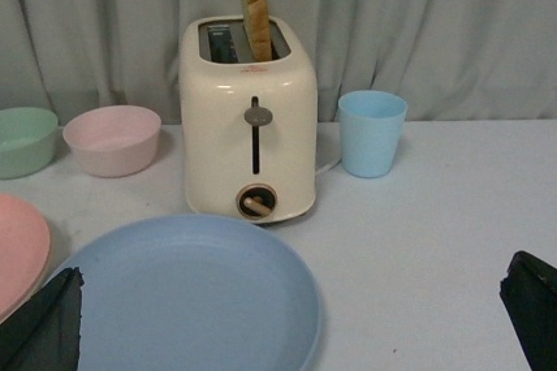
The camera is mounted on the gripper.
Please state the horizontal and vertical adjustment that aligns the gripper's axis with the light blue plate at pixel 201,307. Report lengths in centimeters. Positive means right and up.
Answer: [-3.3, -25.7]
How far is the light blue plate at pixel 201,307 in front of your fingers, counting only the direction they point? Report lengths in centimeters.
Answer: 23.4
